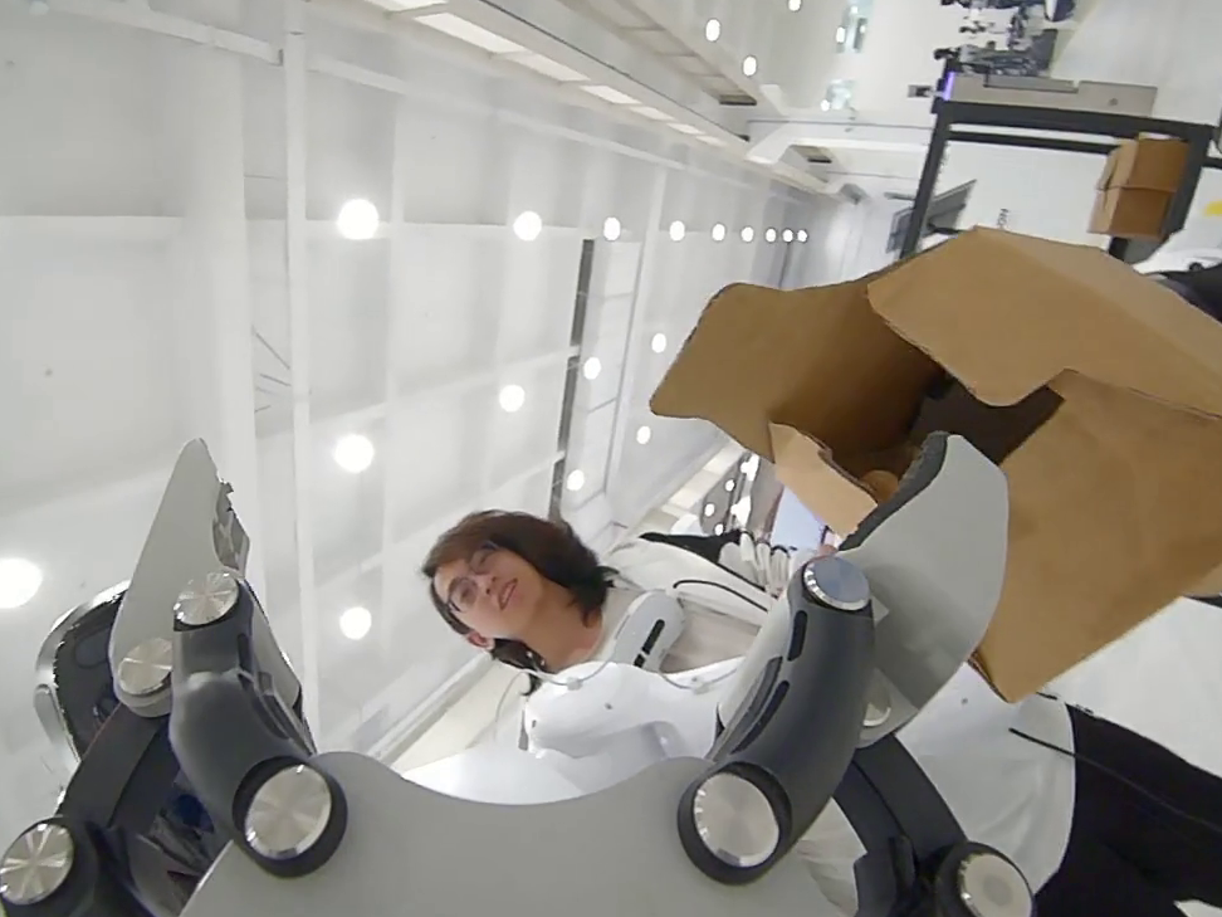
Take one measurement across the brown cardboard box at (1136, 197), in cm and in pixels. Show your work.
Actual size ≈ 17.0 cm
Edge pixels: (1128, 236), (1149, 137)
Apparent size = √((1149 - 1128)² + (236 - 137)²) = 101 px
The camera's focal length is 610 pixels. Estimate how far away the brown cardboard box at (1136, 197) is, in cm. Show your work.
Distance from the camera = focal length · actual size / apparent size = 610 · 17.0 / 101 = 102.7 cm
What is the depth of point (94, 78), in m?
3.605
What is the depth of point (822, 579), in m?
0.082
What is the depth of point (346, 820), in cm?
6.0
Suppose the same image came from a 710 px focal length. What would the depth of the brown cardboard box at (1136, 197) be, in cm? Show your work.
Distance from the camera = focal length · actual size / apparent size = 710 · 17.0 / 101 = 119.5 cm
